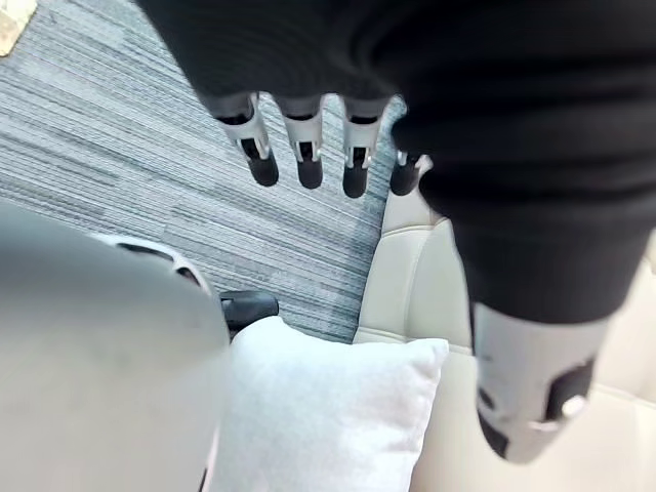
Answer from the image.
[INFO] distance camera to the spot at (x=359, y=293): 27 inches
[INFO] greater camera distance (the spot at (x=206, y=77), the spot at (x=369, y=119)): The spot at (x=369, y=119)
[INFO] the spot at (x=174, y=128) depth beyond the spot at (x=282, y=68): 19 inches
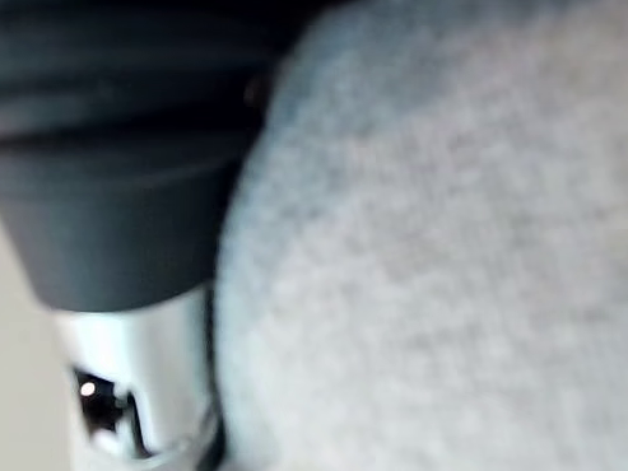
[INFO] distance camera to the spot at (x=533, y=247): 4 inches
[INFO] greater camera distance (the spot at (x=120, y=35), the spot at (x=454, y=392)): The spot at (x=454, y=392)
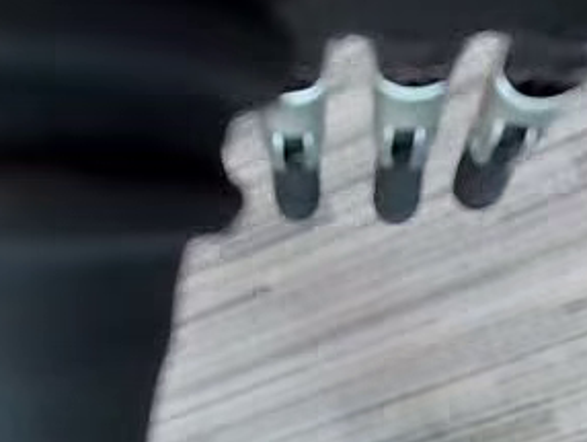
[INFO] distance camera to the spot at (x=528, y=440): 21 inches
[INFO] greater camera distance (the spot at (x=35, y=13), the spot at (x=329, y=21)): The spot at (x=329, y=21)
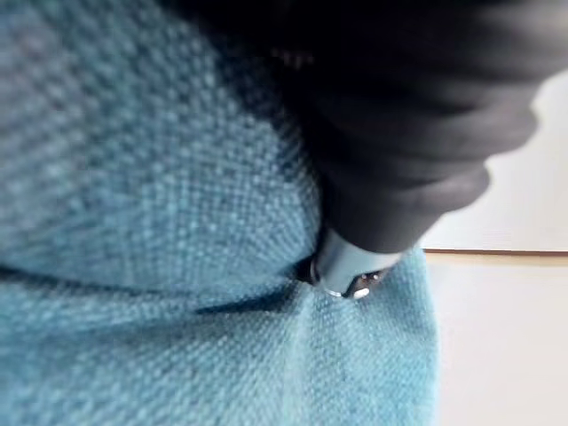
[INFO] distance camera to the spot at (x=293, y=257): 3 inches
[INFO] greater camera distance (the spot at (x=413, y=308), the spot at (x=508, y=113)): The spot at (x=413, y=308)
